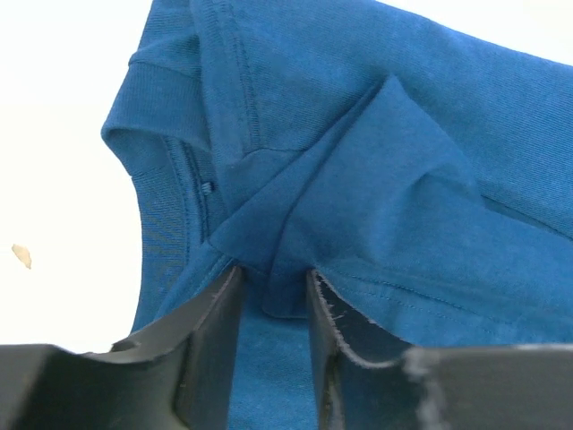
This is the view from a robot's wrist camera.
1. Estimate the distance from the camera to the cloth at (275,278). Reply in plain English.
I'd say 5.7 in.
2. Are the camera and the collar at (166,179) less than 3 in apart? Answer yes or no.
No
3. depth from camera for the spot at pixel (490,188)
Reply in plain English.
Roughly 5.5 in from the viewpoint.
